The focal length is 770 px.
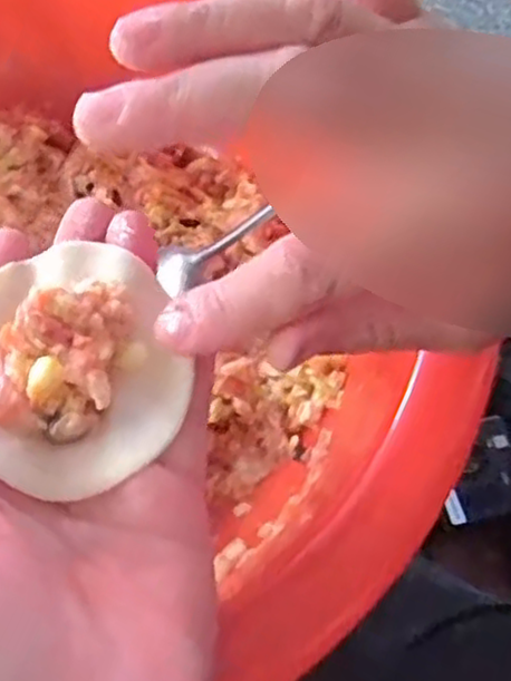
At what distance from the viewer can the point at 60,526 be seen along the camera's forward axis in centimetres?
20.2

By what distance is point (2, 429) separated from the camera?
0.669 ft

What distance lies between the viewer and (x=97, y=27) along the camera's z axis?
0.409m

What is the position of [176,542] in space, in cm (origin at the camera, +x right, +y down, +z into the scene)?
(-2.1, 5.0, 19.9)

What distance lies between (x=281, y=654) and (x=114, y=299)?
0.109 m

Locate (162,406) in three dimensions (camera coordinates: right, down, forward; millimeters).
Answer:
(-27, 18, 215)

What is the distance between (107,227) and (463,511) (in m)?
0.492

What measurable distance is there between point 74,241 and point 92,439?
6.1cm

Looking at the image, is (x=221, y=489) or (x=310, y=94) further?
(x=221, y=489)

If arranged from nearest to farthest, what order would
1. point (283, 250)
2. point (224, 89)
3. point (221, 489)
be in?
point (224, 89) → point (283, 250) → point (221, 489)

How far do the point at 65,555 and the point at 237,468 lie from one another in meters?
0.154

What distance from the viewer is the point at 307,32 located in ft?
0.593

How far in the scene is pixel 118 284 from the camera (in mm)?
220

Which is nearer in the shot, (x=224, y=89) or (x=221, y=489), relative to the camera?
(x=224, y=89)

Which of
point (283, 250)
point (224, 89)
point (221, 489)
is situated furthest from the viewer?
point (221, 489)

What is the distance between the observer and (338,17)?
7.20 inches

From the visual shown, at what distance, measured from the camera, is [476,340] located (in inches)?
8.96

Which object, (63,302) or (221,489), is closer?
(63,302)

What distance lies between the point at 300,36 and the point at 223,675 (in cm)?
17.0

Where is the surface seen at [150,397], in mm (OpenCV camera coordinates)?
(-30, 16, 215)

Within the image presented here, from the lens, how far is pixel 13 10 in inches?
15.86

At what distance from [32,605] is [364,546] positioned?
10.7cm

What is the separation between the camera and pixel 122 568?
0.192 metres
